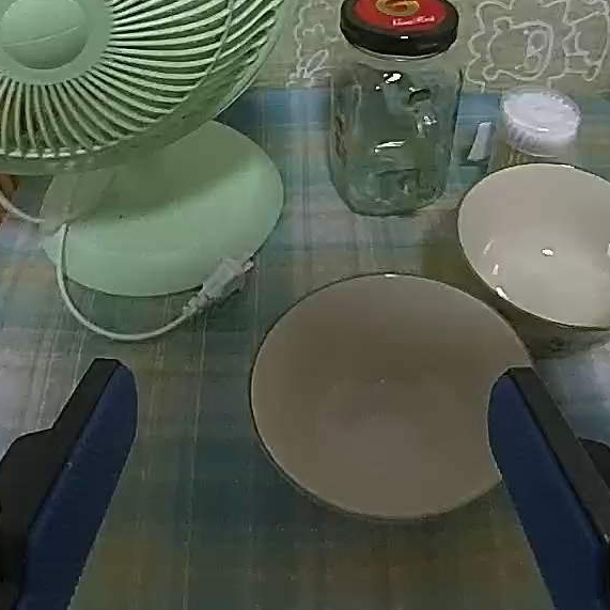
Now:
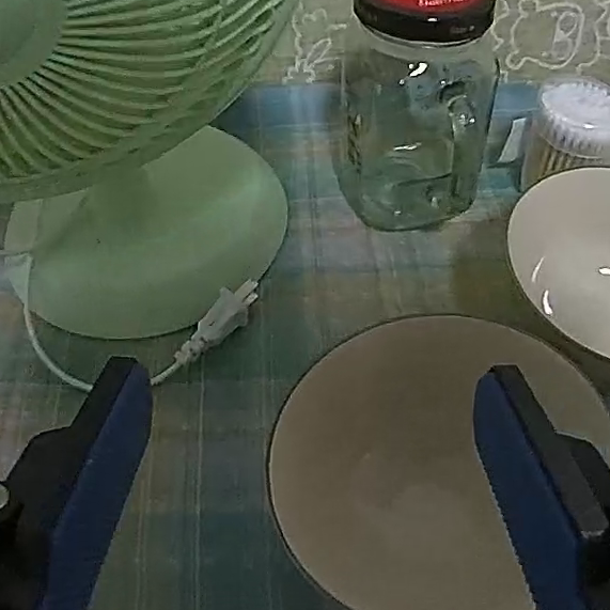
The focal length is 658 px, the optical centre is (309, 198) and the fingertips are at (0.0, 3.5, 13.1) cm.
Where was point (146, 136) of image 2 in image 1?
[166, 124]
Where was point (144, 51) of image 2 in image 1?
[167, 59]
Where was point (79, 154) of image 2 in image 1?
[115, 135]
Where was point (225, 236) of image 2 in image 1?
[228, 214]
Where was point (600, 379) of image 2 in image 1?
[533, 338]
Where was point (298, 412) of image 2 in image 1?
[275, 350]
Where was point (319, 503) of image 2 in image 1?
[296, 421]
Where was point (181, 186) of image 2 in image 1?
[190, 170]
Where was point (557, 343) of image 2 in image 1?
[498, 306]
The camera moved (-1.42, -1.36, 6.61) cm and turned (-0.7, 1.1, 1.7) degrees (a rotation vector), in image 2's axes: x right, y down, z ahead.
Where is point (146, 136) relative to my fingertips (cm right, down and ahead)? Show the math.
Match in image 1: (166, 124)
Lens distortion: small
With the camera's turn undone = (166, 124) rotated by (0.7, -1.1, -1.7) degrees = (150, 120)
Disparity in y = 120 - 136 = -16 px
Pixels from centre = 120 - 198 = -78 px
Depth = (focal length * move down - pixels from centre * move ahead) / disparity = (658 * (-1.36) - (-78) * 6.61) / (-16) = (-894.88 - (-515.58)) / (-16) = -379.3 / (-16) = 23.7 cm
Right of the camera = (x - centre x) * depth / focal length = (146 - 309) * 23.7 / 658 = -5.9 cm
Down from the camera = (y - centre y) * depth / focal length = (136 - 198) * 23.7 / 658 = -2.2 cm
Offset = (right, down, depth) - fingertips = (-5.9, -2.2, 23.7) - (0.0, 3.5, 13.1) = (-5.9, -5.7, 10.6) cm
Would the fingertips close on that exact spot? no
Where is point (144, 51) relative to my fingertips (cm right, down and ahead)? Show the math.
Match in image 1: (167, 59)
Lens distortion: small
With the camera's turn undone = (167, 59) rotated by (0.7, -1.1, -1.7) degrees = (149, 54)
Disparity in x = 149 - 144 = 5 px, too small to triangulate
Depth by eye ≈ 19.0 cm
Right of the camera ≈ -4.9 cm
Down from the camera ≈ -4.4 cm
Offset = (right, down, depth) - fingertips = (-4.9, -4.4, 19.0) - (0.0, 3.5, 13.1) = (-4.9, -7.9, 5.9) cm
Would the fingertips close on that exact spot? no
